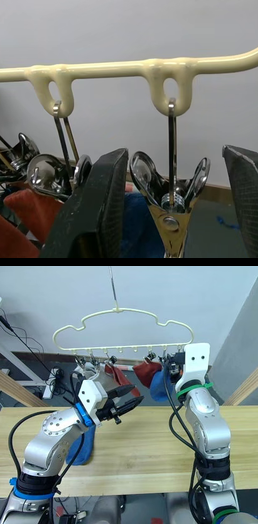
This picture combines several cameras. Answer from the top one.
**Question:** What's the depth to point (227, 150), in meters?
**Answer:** Estimated at 0.099 m.

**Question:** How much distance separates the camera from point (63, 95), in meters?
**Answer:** Point (63, 95) sits about 0.142 m away.

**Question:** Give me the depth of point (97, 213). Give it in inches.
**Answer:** 2.5 in, roughly.

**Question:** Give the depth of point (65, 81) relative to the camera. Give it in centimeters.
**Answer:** It's 13.6 cm away.

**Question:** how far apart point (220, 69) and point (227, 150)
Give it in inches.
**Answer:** Just about 1.5 in.

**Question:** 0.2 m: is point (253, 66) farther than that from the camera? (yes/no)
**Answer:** no

